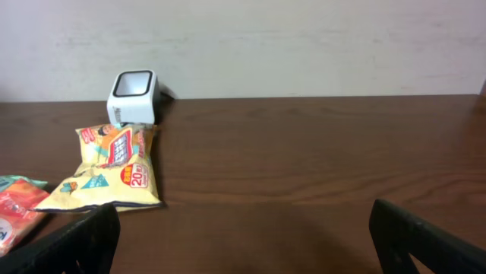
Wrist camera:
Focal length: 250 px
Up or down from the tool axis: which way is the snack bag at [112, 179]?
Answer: Down.
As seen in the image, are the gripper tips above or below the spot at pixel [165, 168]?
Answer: Below.
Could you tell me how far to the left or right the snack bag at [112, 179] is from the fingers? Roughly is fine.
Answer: Left by 158 millimetres.
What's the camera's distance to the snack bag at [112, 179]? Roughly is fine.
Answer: 299 millimetres.
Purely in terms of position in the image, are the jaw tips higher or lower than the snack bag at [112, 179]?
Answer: Lower.
